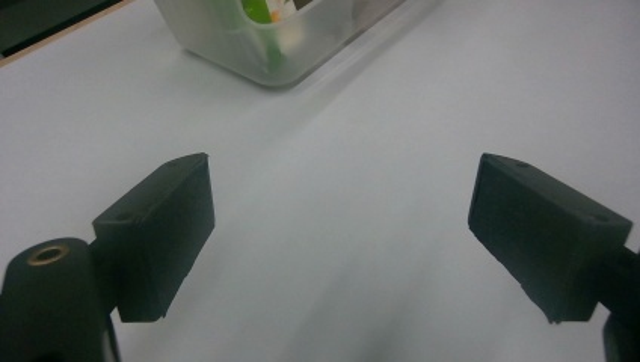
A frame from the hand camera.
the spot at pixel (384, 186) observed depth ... 6.9in
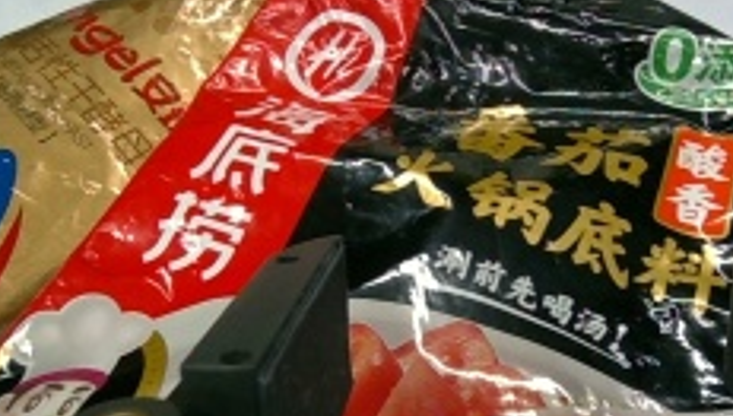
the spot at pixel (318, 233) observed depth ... 5.6in
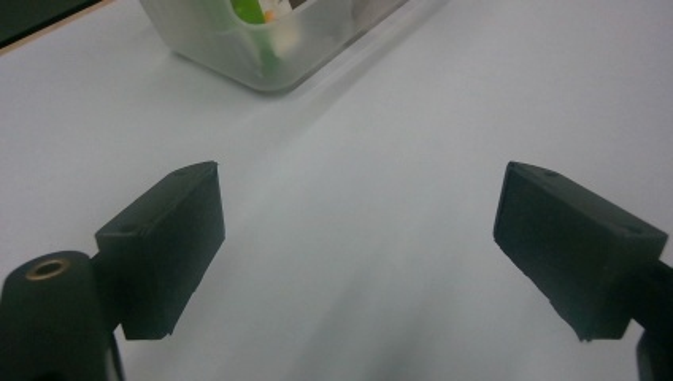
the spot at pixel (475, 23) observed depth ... 10.8in
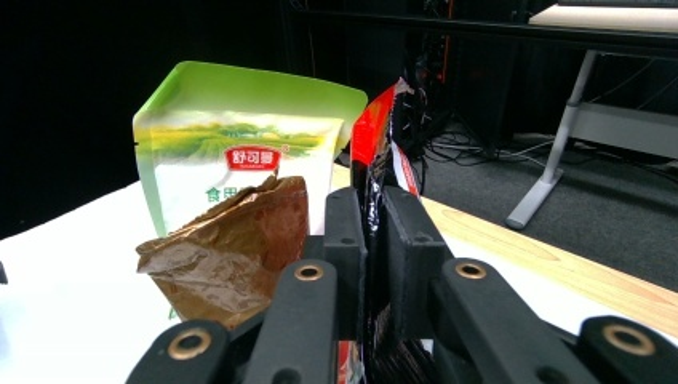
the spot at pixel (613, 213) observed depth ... 55.3in
